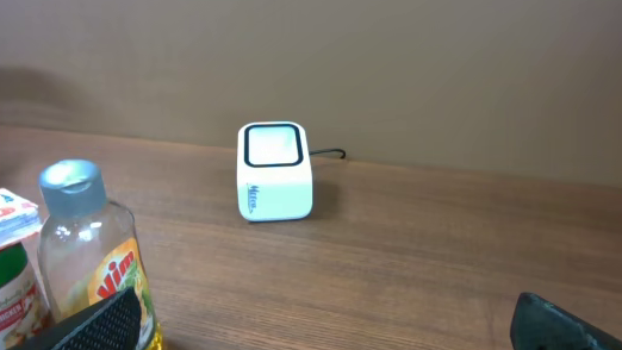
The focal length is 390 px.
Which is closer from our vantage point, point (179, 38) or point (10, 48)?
point (179, 38)

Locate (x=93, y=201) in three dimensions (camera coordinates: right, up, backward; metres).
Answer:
(-0.127, -0.016, -0.230)

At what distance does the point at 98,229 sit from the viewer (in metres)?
0.24

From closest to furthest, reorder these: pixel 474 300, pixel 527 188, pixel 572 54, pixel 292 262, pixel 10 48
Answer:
pixel 474 300 → pixel 292 262 → pixel 572 54 → pixel 527 188 → pixel 10 48

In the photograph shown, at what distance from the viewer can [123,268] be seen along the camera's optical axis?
0.828ft

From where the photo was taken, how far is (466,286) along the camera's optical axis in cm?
37.5

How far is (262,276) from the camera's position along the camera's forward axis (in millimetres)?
390

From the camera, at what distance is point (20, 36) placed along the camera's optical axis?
69.8 centimetres

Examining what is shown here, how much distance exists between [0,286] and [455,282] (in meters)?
0.36

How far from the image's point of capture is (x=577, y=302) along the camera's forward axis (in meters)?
0.35

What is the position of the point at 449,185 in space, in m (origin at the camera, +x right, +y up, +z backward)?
(0.208, -0.015, -0.568)

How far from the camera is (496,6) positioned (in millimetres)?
498

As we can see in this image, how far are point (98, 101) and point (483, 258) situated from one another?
69.4 centimetres

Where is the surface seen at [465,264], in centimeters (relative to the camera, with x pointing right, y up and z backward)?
(16.5, -9.6, -40.5)

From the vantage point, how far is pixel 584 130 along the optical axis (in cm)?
54.1

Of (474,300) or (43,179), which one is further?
(474,300)

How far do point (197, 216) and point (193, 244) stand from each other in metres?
0.06

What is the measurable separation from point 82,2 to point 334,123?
0.46 metres

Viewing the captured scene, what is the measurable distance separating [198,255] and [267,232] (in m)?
0.08

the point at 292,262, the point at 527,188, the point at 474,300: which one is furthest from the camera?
the point at 527,188

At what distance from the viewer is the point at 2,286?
0.771 feet

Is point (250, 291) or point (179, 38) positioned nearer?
point (250, 291)

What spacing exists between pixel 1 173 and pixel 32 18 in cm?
27.8
